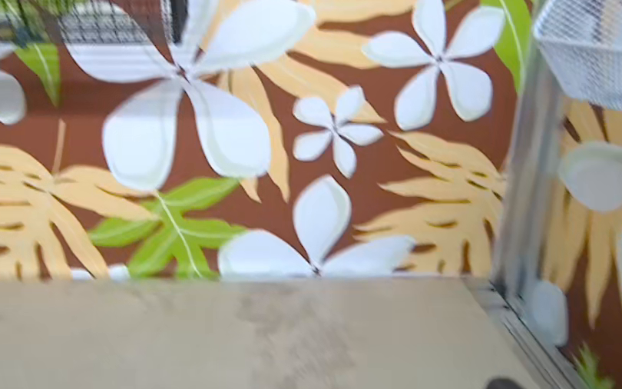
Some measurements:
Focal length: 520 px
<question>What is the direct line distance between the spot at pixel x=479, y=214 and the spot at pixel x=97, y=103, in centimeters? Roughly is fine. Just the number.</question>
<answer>45</answer>
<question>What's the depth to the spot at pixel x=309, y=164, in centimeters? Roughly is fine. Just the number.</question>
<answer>59</answer>
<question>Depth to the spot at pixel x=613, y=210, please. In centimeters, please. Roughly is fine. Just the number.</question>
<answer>53</answer>
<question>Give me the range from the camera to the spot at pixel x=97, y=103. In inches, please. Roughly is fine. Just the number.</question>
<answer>21</answer>
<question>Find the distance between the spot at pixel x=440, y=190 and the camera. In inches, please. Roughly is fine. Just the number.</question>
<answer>25</answer>
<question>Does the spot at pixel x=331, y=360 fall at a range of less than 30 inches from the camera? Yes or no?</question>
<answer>yes</answer>
